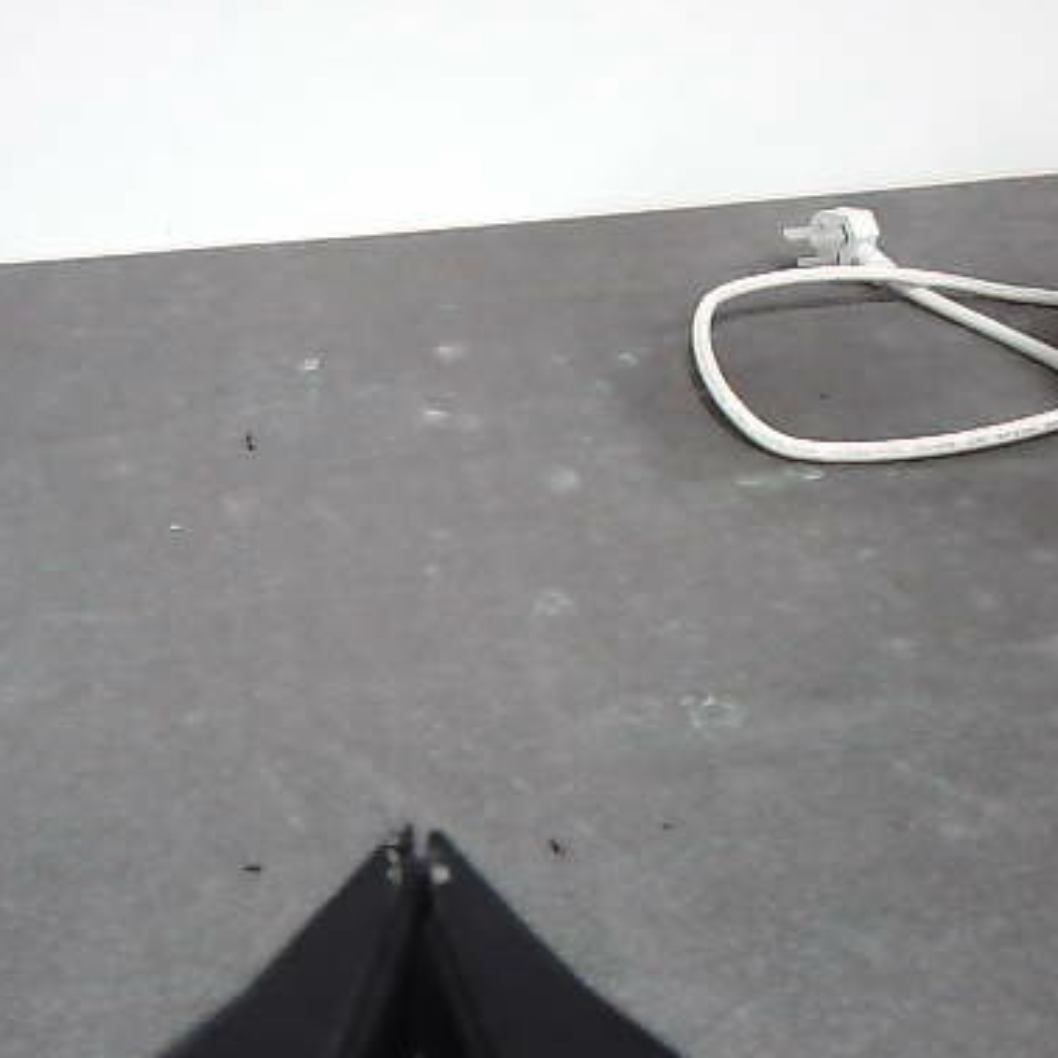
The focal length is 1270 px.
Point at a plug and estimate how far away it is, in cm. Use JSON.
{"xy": [838, 236], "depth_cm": 63.3}
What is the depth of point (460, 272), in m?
0.678
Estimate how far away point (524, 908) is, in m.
0.292
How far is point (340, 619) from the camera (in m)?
0.398
